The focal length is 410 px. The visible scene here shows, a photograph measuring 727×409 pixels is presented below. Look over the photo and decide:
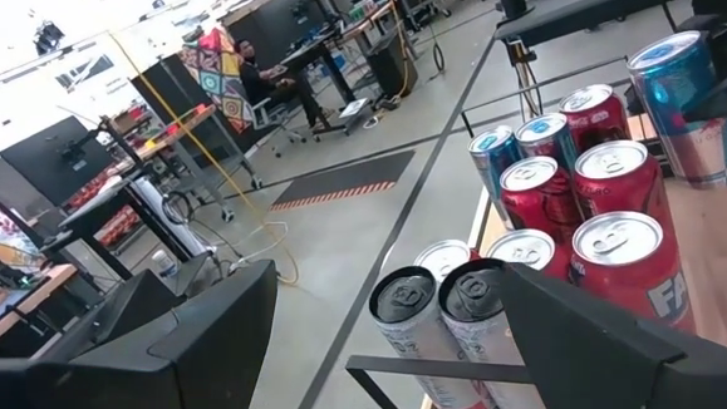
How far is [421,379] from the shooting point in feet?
1.048

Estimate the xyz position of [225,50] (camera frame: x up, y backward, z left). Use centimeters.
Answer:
(215.1, -562.8, 193.3)

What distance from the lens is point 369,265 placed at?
7.483 ft

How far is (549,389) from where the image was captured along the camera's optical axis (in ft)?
0.282

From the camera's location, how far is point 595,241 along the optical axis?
0.957ft

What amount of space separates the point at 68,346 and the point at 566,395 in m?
2.445

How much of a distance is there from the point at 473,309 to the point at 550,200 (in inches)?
6.83

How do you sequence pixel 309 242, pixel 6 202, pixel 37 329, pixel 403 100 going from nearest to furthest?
pixel 37 329 → pixel 309 242 → pixel 6 202 → pixel 403 100

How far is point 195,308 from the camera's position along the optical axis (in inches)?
2.94

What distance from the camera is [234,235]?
371.7 centimetres

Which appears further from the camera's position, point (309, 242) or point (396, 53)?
point (396, 53)

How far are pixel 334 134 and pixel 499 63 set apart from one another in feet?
6.079

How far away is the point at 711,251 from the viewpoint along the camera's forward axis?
42.3cm

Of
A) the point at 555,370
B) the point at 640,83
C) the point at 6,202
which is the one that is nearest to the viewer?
the point at 555,370

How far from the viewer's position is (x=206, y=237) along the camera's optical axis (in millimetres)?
3901

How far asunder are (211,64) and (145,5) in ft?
3.343

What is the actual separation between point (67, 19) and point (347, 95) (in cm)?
333.0

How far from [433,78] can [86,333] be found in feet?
12.465

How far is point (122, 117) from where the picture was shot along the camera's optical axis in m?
5.044

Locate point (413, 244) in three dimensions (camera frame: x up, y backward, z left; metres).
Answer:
(-0.216, -2.229, -0.272)

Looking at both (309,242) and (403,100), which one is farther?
(403,100)

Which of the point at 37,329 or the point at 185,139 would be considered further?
the point at 185,139

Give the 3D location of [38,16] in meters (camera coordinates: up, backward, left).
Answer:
(2.097, -4.412, 3.633)
